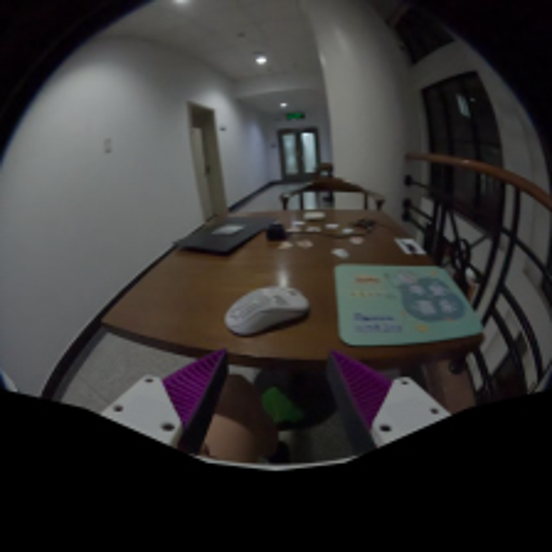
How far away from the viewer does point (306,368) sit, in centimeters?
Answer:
Around 24.6 centimeters
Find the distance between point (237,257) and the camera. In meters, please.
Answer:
Around 0.493 meters
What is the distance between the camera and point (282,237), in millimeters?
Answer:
Around 561 millimeters
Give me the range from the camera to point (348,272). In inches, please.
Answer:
Around 15.3 inches
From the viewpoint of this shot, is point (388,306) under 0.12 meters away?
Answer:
No
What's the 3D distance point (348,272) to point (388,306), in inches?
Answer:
Around 4.5 inches
